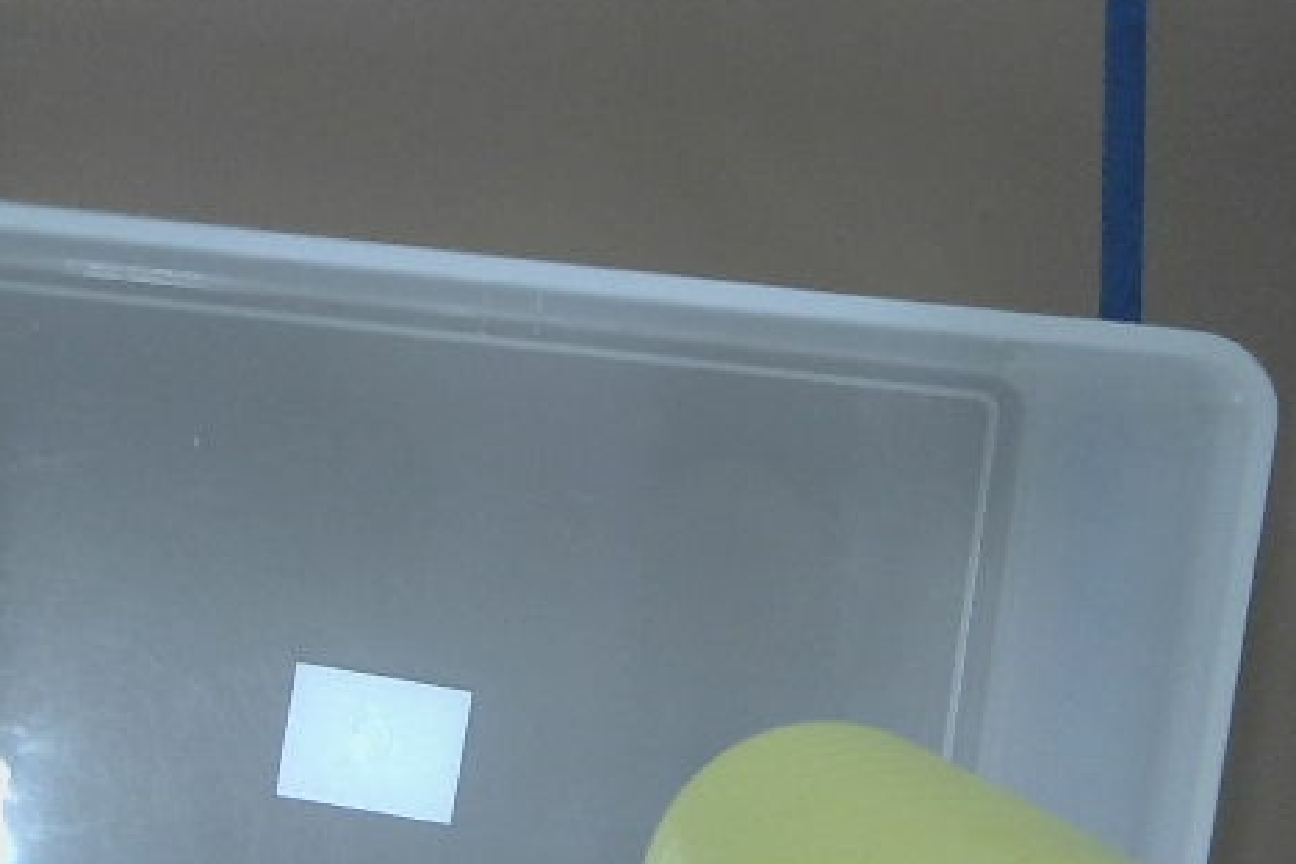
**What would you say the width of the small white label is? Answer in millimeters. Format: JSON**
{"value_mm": 44}

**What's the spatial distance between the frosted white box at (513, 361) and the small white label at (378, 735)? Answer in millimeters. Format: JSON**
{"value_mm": 99}

